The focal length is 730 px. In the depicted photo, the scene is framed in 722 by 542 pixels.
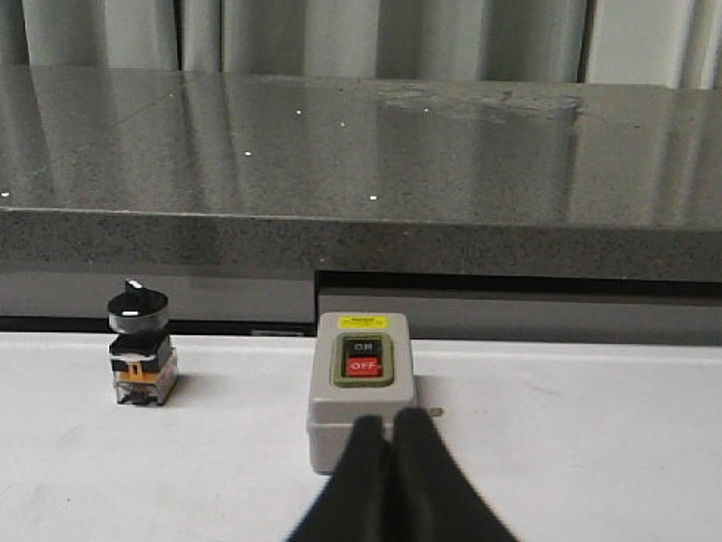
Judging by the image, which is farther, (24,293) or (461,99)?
(461,99)

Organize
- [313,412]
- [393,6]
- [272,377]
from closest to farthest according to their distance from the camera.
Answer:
[313,412], [272,377], [393,6]

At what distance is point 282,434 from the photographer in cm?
43.5

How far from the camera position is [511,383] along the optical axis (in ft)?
1.608

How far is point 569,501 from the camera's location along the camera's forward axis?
0.385 meters

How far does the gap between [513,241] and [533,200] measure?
0.221 feet

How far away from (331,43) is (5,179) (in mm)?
651

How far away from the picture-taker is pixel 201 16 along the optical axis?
1.054m

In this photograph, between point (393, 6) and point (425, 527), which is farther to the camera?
point (393, 6)

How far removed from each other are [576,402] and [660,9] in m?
0.805

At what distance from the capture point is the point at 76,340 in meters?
0.534

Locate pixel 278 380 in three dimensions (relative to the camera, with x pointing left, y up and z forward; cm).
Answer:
(5.5, -7.3, 49.0)

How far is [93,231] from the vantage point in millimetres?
506

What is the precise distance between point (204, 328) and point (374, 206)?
0.158 metres

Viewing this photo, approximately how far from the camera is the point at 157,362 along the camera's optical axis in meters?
0.446

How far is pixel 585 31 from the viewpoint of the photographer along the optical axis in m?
1.099

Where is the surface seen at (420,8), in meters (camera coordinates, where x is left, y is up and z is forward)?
(-0.091, 0.403, 1.115)

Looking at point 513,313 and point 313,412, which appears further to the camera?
point 513,313

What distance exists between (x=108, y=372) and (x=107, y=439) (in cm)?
7.5

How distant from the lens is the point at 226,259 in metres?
0.513

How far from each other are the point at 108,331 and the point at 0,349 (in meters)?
0.071

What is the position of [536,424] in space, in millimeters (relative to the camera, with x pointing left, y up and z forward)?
(-109, -95, 448)

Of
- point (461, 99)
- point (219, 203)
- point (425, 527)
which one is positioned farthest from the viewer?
point (461, 99)
